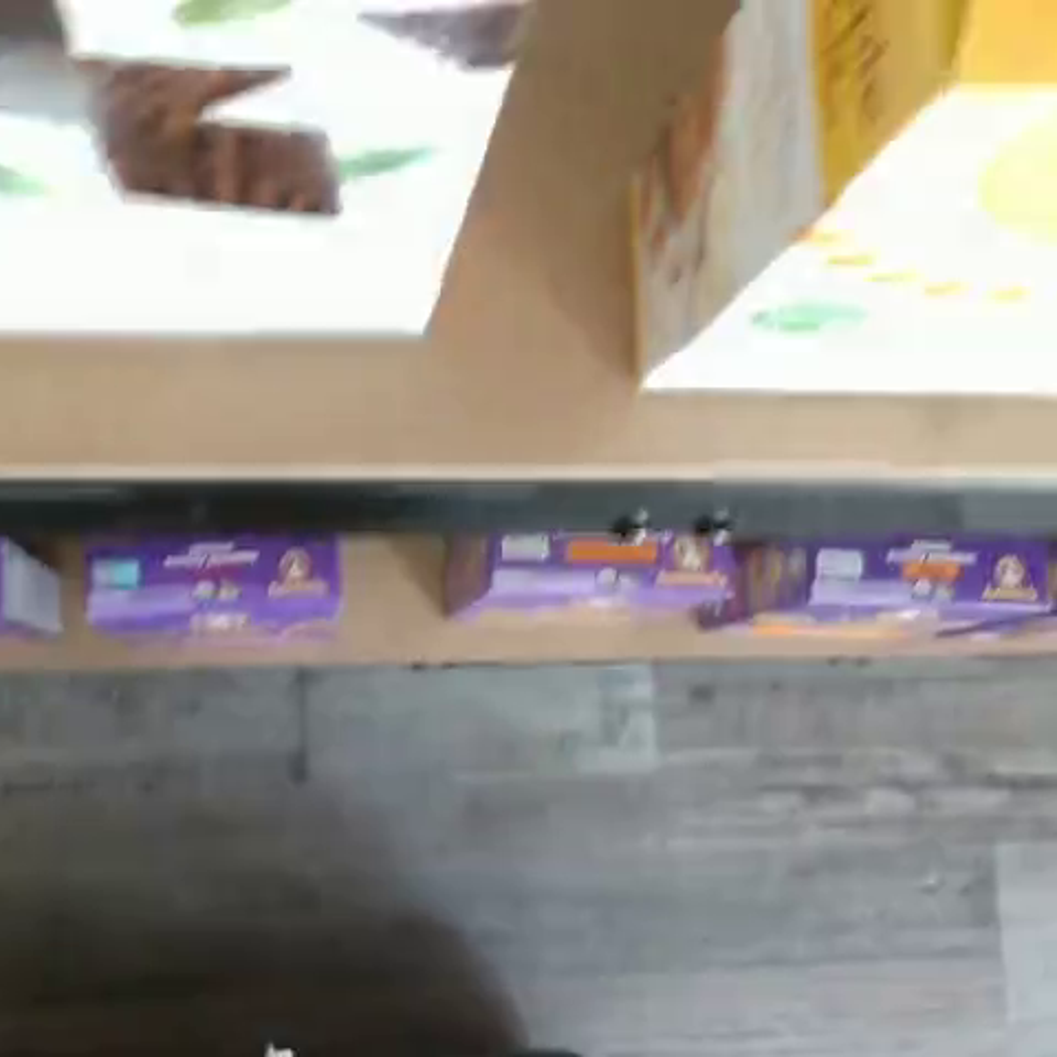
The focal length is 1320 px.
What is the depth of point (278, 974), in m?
0.954
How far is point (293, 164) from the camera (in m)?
0.191
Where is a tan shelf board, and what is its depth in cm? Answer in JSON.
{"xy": [393, 626], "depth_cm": 92.3}
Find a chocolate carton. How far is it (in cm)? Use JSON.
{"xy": [177, 584], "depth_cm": 71.4}
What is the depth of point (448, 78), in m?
0.170
